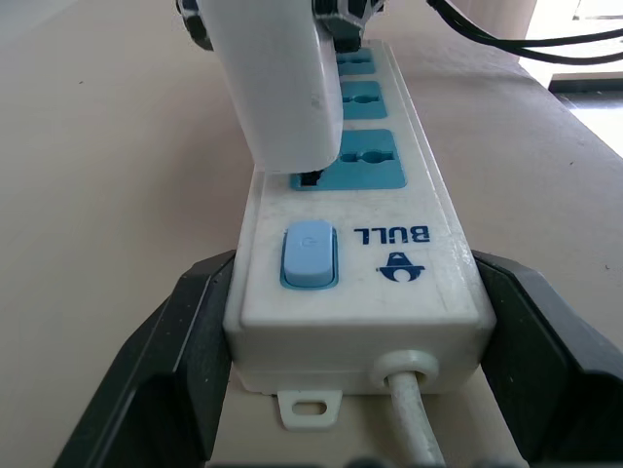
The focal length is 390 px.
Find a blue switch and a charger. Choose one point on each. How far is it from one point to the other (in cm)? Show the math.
Blue switch: at (309, 255), depth ≈ 8.7 cm
Charger: at (277, 88), depth ≈ 8.2 cm
Offset across the image ≈ 3.7 cm
Depth offset = 8.7 − 8.2 = 0.5 cm
Distance = √(offset across the image² + depth offset²) = √(3.7² + 0.5²) = 3.7 cm
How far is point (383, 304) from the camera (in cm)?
8.0
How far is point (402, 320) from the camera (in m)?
0.077
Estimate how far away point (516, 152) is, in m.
0.176
